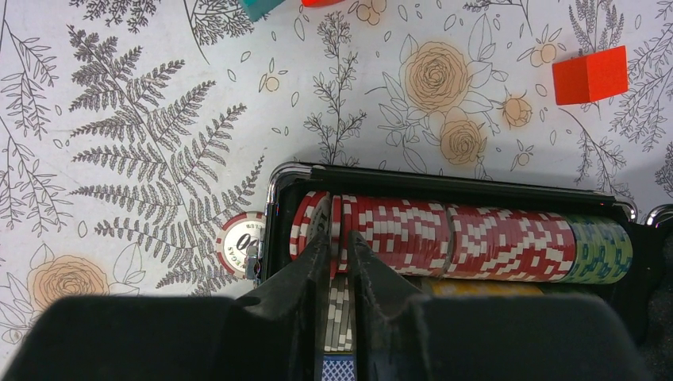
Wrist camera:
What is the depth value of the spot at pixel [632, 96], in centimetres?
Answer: 21.7 centimetres
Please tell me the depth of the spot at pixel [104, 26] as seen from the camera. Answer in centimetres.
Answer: 16.8 centimetres
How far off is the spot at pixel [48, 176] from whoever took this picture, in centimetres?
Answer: 17.7 centimetres
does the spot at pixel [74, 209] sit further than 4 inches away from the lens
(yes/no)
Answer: Yes
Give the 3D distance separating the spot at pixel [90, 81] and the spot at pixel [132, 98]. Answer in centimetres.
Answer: 2.0 centimetres
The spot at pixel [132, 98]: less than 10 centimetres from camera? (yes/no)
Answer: No
